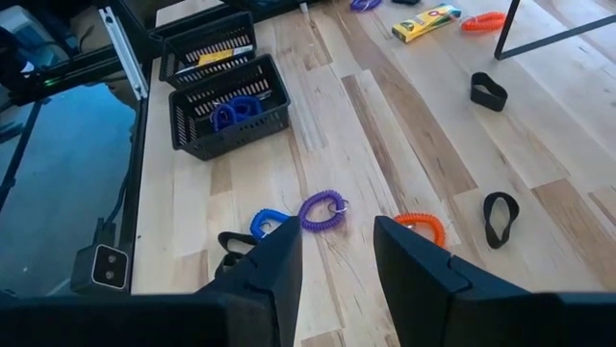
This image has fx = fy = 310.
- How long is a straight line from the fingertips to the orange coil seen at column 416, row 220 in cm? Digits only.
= 23.5
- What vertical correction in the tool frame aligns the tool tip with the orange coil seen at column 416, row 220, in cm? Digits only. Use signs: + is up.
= -10.2
